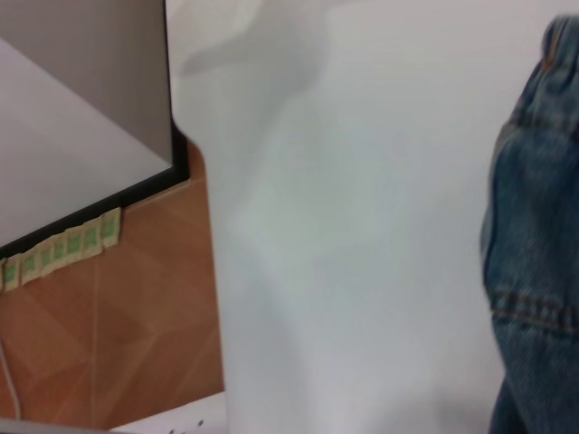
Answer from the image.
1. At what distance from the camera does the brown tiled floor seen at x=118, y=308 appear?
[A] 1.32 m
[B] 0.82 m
A
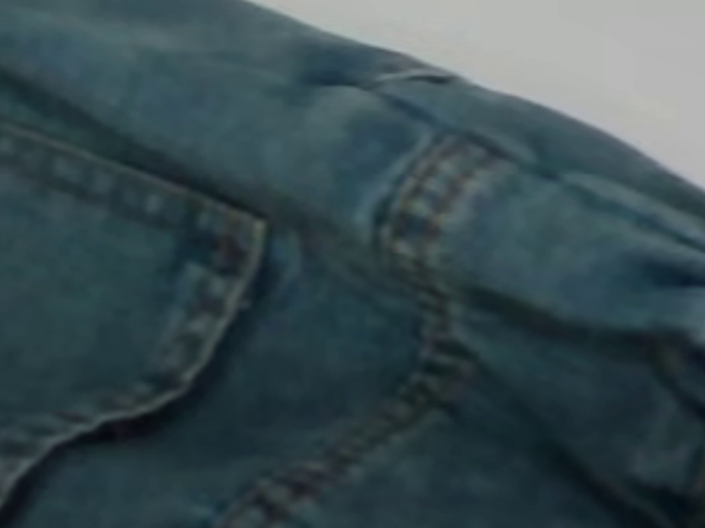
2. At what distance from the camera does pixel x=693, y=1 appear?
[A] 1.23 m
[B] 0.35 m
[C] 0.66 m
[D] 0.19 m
B
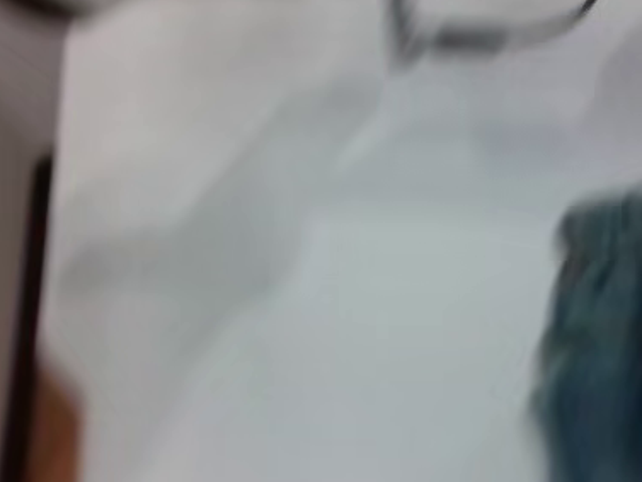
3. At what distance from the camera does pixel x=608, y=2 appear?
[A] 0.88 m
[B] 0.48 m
B
